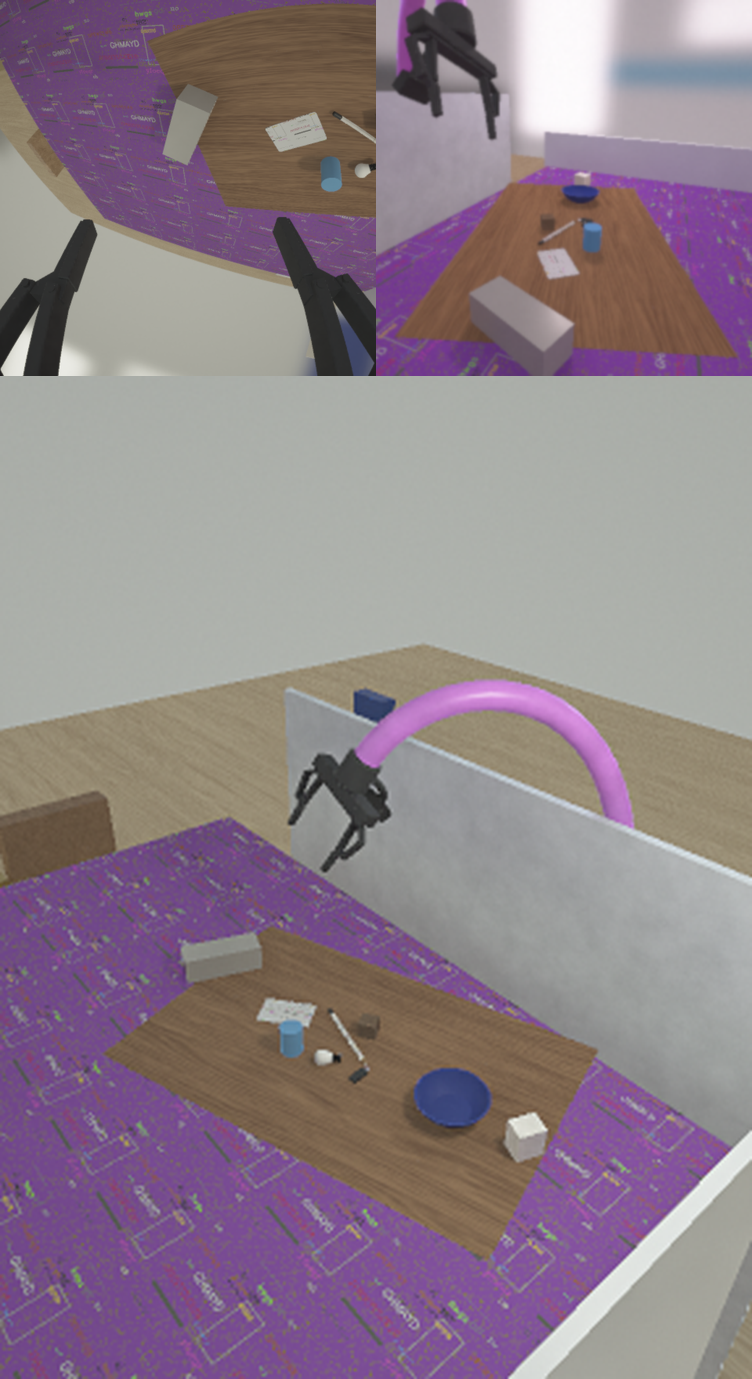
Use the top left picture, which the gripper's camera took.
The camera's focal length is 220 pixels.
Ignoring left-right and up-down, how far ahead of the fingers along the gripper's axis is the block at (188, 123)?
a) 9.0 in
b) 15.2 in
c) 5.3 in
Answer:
a) 9.0 in
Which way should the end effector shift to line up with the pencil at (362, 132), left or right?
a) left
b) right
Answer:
b) right
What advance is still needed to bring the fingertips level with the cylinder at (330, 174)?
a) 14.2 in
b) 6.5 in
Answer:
b) 6.5 in
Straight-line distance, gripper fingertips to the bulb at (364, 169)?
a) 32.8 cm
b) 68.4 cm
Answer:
a) 32.8 cm
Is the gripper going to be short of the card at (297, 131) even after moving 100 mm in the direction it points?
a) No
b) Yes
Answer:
b) Yes
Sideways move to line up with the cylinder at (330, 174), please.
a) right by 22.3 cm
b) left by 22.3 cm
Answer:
a) right by 22.3 cm
